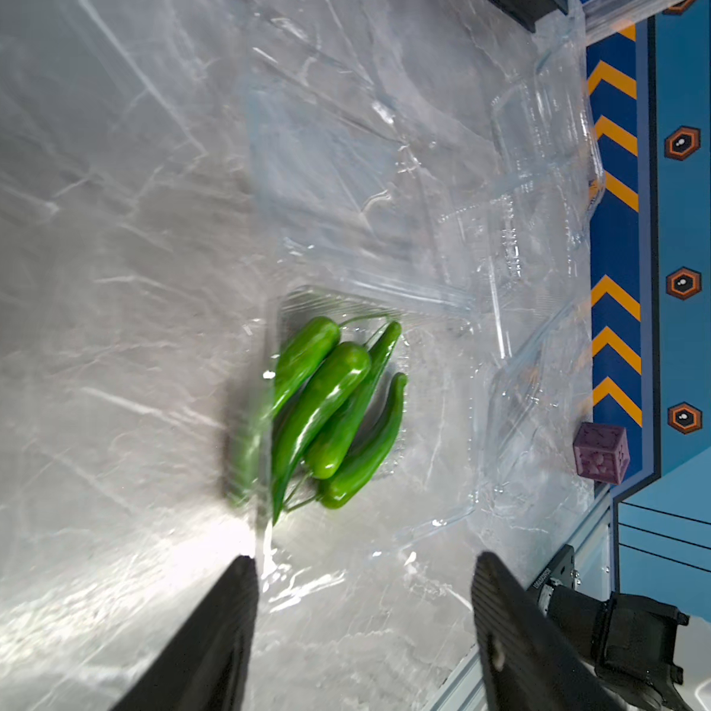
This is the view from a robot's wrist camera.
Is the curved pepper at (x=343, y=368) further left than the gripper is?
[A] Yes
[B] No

A

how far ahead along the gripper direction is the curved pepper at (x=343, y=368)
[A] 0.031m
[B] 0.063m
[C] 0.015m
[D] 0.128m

D

